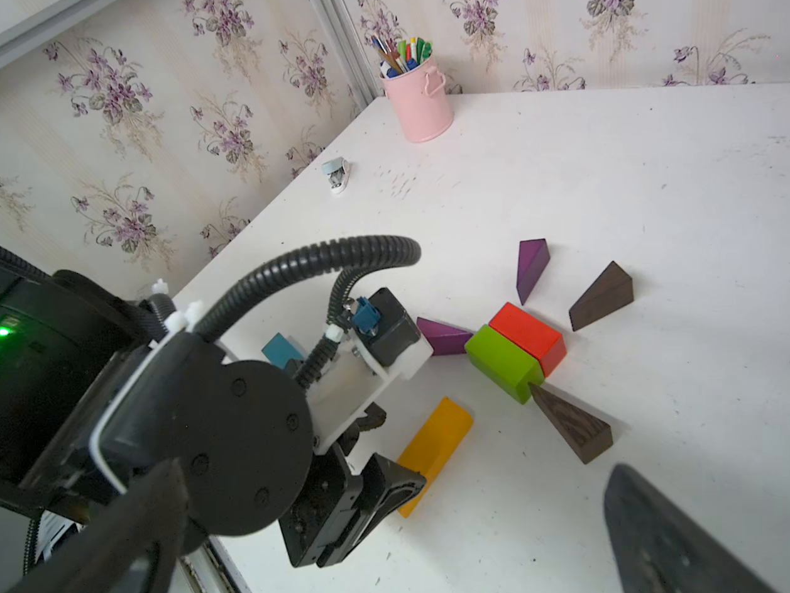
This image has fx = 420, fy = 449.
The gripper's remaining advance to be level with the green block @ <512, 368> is 213 millimeters.
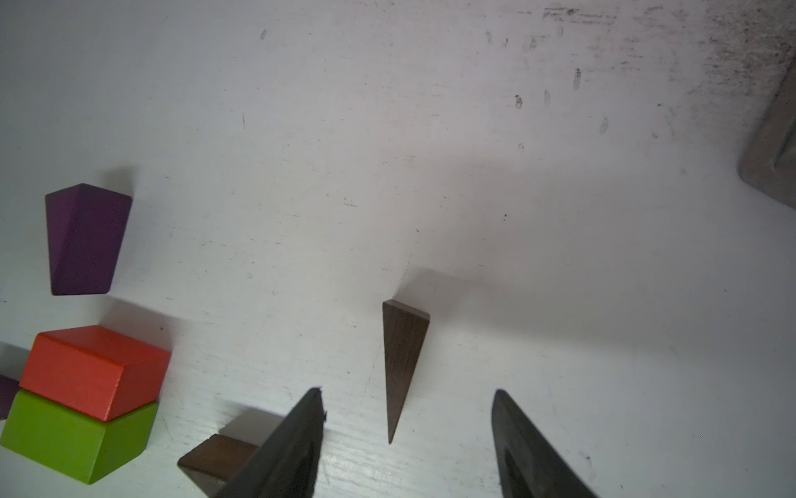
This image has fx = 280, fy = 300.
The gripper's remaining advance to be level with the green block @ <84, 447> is 26 millimeters.
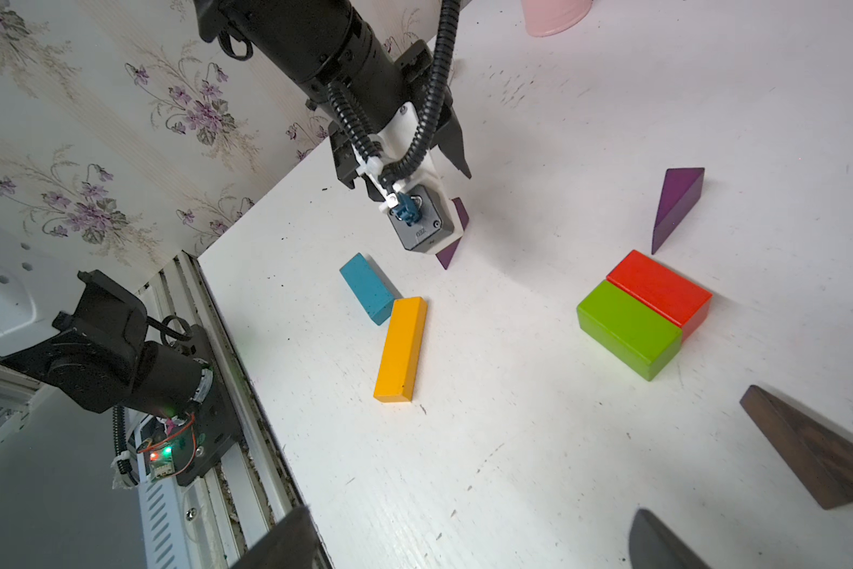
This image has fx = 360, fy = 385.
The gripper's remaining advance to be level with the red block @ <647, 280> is 173 millimeters.
